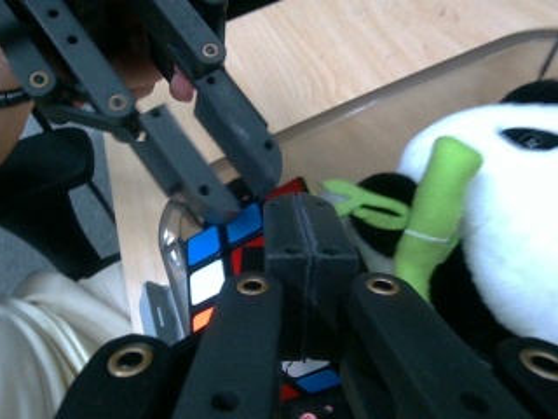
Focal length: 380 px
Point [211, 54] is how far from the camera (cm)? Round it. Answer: The depth is 12 cm.
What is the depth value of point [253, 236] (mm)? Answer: 125 mm, roughly.
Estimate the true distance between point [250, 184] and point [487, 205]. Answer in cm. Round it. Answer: About 10 cm, straight-line.
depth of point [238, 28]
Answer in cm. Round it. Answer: Point [238, 28] sits about 48 cm away.
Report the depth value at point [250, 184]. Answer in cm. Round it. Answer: The depth is 13 cm.
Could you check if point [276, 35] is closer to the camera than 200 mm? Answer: Nope.
